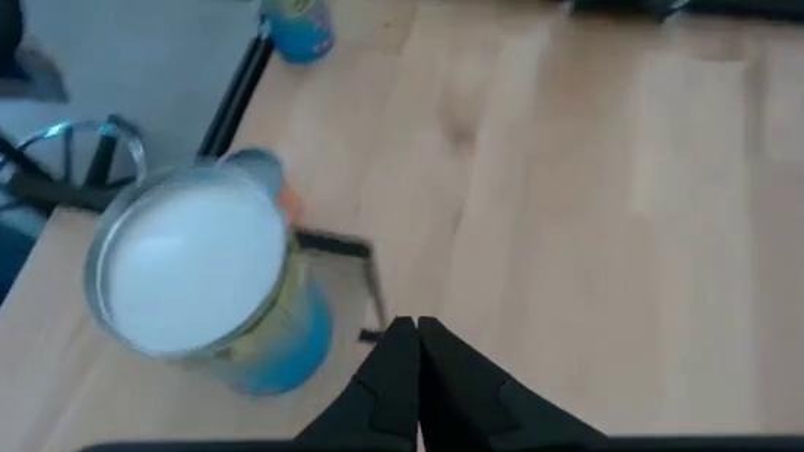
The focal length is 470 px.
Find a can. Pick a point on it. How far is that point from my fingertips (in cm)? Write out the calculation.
Where the fingertips would meet: pixel (418, 341), depth ≈ 10.9 cm
Can: pixel (203, 291), depth ≈ 14.9 cm
Ahead = object depth - fingertip depth = 14.9 - 10.9 = 4.0 cm
Right of the fingertips ≈ -6.4 cm
Down from the fingertips ≈ -0.9 cm
Total distance = sqrt(ahead^2 + right^2 + down^2) = sqrt(4.0^2 + (-6.4)^2 + (-0.9)^2) = 7.6 cm
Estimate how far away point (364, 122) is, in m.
0.468
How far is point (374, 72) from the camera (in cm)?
49.3
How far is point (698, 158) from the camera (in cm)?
42.1
